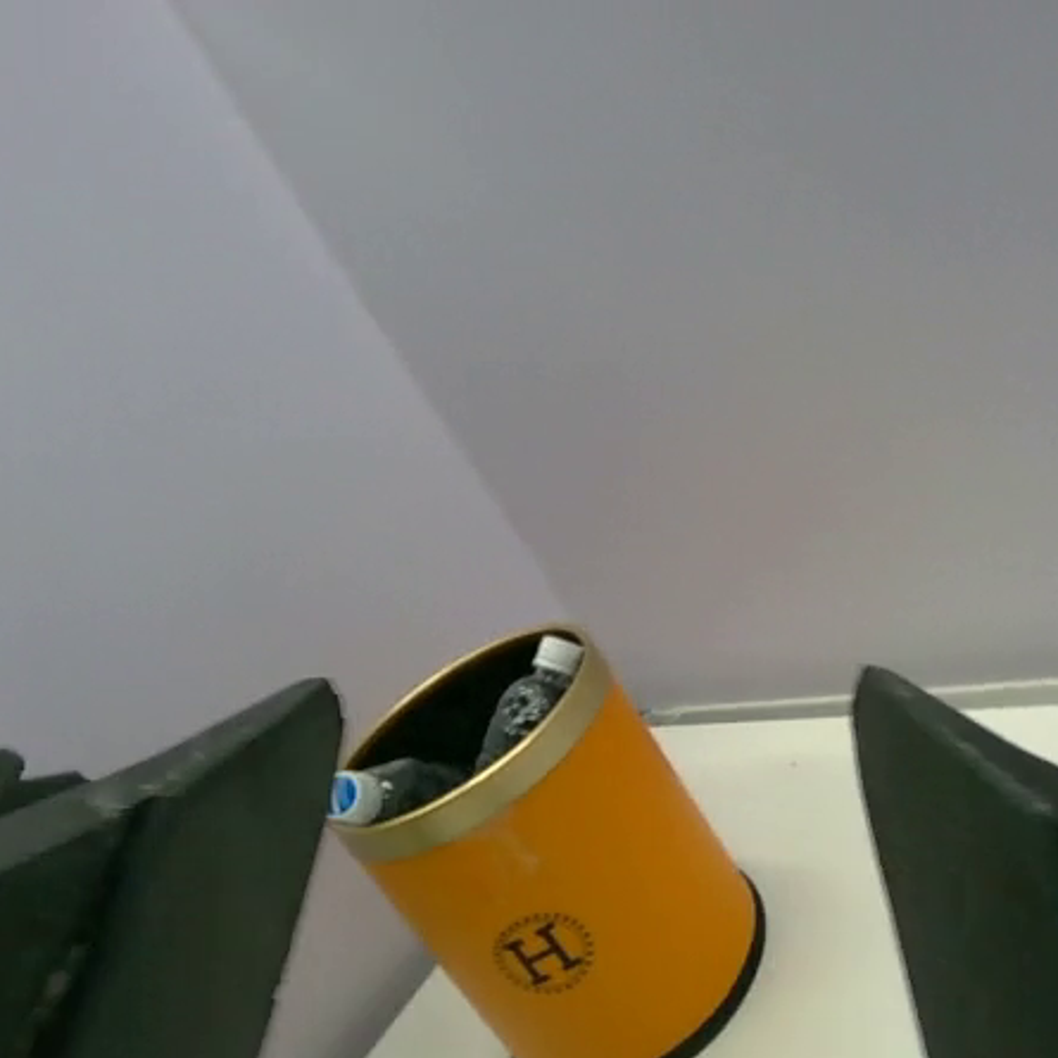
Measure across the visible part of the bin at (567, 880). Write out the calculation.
Physical size: about 20.2 cm
Edge pixels: (433, 954), (682, 787)
Size in pixels = sqrt((682 - 433)^2 + (954 - 787)^2) = 300 px
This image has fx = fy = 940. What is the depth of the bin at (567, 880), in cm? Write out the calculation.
Depth = focal length * physical size / size in pixels = 940 * 20.2 / 300 = 63.3 cm
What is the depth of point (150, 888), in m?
0.093
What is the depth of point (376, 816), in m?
0.594
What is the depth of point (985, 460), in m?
0.724
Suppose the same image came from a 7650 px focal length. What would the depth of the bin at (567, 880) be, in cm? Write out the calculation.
Depth = focal length * physical size / size in pixels = 7650 * 20.2 / 300 = 515.1 cm
